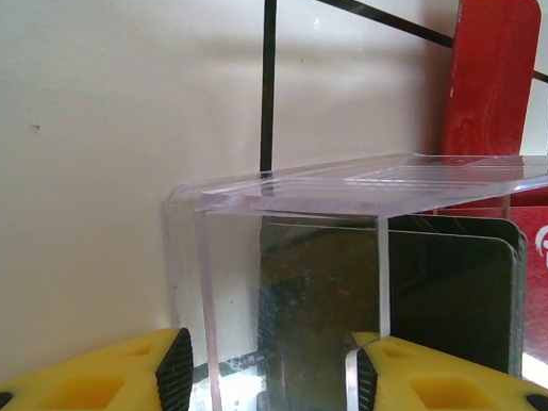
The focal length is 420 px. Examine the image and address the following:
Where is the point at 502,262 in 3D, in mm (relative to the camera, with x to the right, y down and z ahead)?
(42, 10, 78)

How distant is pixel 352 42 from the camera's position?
0.128 m

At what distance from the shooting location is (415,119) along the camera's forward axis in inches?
6.00

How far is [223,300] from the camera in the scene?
10.6 cm

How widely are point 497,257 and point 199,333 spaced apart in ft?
0.224

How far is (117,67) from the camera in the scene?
8.5 centimetres

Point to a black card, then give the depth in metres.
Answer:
(454, 299), 0.083 metres

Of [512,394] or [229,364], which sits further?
[229,364]

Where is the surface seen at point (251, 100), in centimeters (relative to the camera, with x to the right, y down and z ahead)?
(-0.6, -2.7, 10.7)

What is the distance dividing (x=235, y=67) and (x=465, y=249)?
66 millimetres

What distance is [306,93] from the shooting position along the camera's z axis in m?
0.118

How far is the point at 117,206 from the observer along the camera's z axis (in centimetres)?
8.8

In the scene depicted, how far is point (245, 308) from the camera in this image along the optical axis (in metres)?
0.110

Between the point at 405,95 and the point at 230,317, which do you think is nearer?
the point at 230,317

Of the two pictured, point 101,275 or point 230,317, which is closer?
point 101,275

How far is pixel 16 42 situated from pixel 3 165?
0.073 ft

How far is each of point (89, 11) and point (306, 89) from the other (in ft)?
0.195

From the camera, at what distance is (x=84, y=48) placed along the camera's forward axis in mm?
80
